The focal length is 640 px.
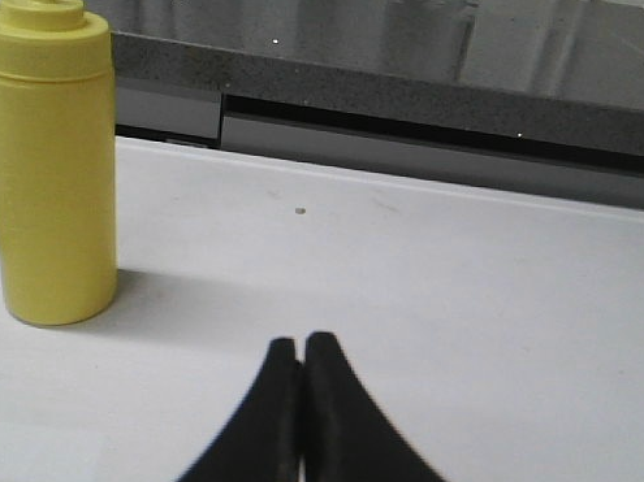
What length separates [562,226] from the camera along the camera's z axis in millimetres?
550

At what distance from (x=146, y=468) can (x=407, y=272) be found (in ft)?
0.76

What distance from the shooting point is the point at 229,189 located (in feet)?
1.72

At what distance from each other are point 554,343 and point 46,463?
0.30 m

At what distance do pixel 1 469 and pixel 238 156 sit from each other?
0.35 meters

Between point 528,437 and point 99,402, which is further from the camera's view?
point 528,437

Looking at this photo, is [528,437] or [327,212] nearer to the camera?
[528,437]

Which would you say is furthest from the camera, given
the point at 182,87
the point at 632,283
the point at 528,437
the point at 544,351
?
the point at 182,87

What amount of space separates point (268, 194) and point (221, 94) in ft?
0.38

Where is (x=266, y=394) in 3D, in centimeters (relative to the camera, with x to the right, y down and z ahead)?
(-0.8, 2.2, 9.2)

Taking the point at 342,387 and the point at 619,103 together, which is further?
the point at 619,103

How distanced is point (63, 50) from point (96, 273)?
127mm

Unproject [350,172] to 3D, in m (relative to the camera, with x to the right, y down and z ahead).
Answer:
(0.026, -0.063, 0.581)

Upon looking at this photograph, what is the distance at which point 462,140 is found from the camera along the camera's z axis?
1.969 ft

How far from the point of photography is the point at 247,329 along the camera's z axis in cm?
38.1

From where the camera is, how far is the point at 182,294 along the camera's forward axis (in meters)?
0.40

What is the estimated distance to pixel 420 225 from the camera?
51.7cm

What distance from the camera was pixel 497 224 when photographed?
0.54 meters

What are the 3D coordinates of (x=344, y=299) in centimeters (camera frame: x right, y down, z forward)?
(1.4, 3.8, 41.9)

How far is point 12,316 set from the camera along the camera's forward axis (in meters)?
0.36

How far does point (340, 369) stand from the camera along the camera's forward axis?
0.10m

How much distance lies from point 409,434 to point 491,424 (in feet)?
0.15

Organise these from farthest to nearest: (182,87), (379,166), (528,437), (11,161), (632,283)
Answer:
(379,166) > (182,87) > (632,283) > (528,437) > (11,161)
